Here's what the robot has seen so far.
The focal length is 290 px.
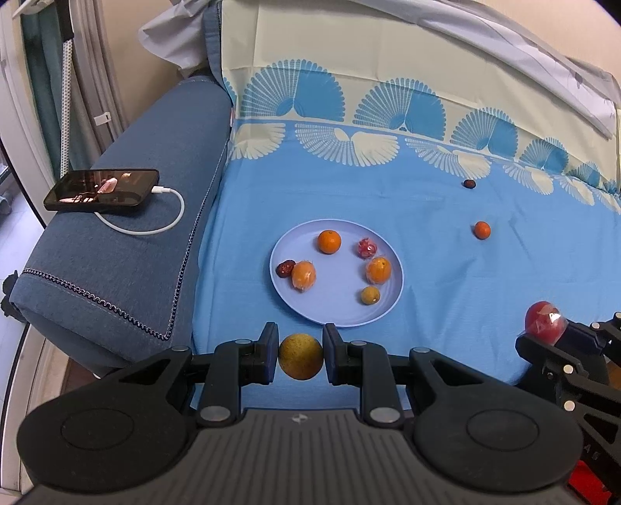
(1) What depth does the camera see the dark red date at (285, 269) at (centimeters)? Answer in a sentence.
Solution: From where the picture was taken, the dark red date at (285, 269) is about 41.3 centimeters away.
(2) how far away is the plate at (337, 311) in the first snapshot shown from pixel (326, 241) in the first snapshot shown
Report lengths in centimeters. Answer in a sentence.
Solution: The estimated distance from the plate at (337, 311) in the first snapshot shown to pixel (326, 241) in the first snapshot shown is 11.5 centimeters.
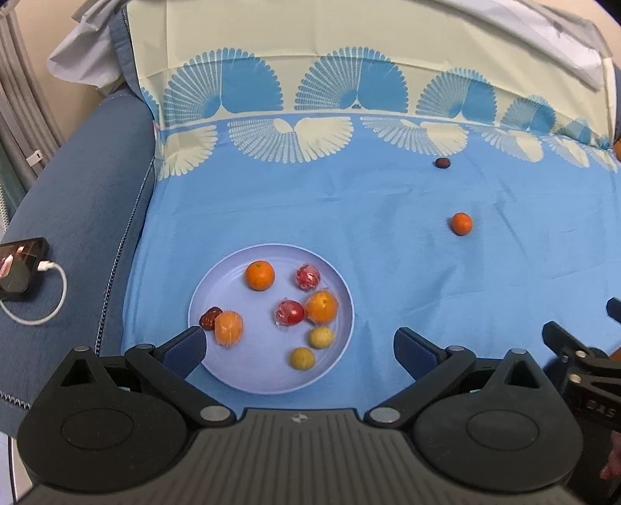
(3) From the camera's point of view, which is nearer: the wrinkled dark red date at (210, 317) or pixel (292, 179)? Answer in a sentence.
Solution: Between the wrinkled dark red date at (210, 317) and pixel (292, 179), the one closer to the camera is the wrinkled dark red date at (210, 317).
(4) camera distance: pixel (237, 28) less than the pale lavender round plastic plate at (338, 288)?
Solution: No.
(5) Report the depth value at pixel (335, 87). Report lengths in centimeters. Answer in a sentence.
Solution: The distance between the camera and pixel (335, 87) comes out to 56.3 centimeters.
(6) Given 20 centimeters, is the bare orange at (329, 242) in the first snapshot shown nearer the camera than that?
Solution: No.
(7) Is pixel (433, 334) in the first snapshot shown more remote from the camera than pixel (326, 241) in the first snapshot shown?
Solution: No.
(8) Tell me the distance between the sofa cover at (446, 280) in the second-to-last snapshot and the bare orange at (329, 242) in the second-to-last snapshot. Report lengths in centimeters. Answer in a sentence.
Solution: The vector from the sofa cover at (446, 280) in the second-to-last snapshot to the bare orange at (329, 242) in the second-to-last snapshot has a length of 20.7 centimeters.
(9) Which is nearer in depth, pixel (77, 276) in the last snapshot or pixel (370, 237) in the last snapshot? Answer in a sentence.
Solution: Of pixel (77, 276) in the last snapshot and pixel (370, 237) in the last snapshot, the camera is closer to pixel (77, 276) in the last snapshot.
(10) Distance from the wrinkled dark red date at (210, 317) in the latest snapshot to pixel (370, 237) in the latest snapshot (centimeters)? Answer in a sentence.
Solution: The straight-line distance between pixel (370, 237) in the latest snapshot and the wrinkled dark red date at (210, 317) in the latest snapshot is 25.5 centimeters.
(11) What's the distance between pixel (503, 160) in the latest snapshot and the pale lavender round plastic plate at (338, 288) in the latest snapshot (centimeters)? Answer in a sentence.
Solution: The distance from pixel (503, 160) in the latest snapshot to the pale lavender round plastic plate at (338, 288) in the latest snapshot is 55.2 centimeters.
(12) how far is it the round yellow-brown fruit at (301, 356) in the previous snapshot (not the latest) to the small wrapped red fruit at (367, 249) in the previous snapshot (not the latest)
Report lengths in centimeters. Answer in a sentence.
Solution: A string stretched from the round yellow-brown fruit at (301, 356) in the previous snapshot (not the latest) to the small wrapped red fruit at (367, 249) in the previous snapshot (not the latest) would measure 33.8 centimeters.
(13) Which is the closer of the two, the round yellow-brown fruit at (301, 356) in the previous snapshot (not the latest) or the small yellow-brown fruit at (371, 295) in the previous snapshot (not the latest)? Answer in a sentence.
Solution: Out of the round yellow-brown fruit at (301, 356) in the previous snapshot (not the latest) and the small yellow-brown fruit at (371, 295) in the previous snapshot (not the latest), closest to the camera is the round yellow-brown fruit.
